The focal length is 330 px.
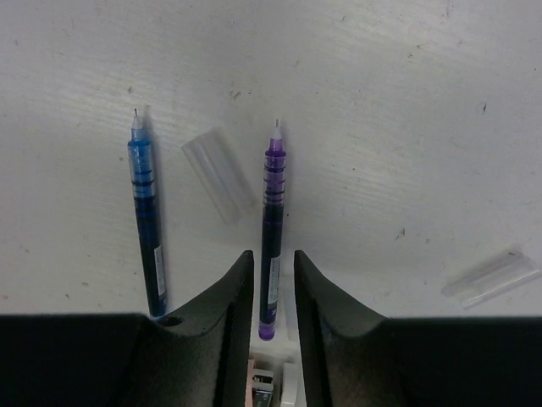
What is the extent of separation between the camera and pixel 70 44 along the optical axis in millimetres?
127

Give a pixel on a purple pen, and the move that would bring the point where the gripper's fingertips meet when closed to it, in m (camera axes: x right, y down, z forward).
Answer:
(273, 212), offset (-0.001, -0.016, 0.002)

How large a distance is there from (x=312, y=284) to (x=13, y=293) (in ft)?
0.597

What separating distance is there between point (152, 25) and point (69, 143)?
0.209ft

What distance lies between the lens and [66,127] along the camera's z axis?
14.2 cm

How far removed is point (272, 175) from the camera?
0.144 m

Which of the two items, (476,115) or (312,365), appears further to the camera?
(476,115)

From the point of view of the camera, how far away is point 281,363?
0.208 m

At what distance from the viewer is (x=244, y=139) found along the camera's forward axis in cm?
14.3

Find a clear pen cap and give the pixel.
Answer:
(218, 175)

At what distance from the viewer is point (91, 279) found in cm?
18.0

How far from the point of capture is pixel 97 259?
174mm

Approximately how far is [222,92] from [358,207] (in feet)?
0.261

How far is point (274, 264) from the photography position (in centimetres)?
16.4

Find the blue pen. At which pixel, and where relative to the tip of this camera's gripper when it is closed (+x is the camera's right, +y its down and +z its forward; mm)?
(145, 220), offset (-60, -12, 5)

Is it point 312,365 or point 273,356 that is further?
point 273,356

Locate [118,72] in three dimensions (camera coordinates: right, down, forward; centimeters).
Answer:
(-6.3, -5.4, 13.1)

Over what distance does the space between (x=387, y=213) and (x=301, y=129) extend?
2.30 inches

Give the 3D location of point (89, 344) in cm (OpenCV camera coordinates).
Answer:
(-1.8, 1.3, 3.2)

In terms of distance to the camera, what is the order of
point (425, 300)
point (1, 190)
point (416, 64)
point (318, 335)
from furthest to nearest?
point (425, 300) → point (1, 190) → point (416, 64) → point (318, 335)
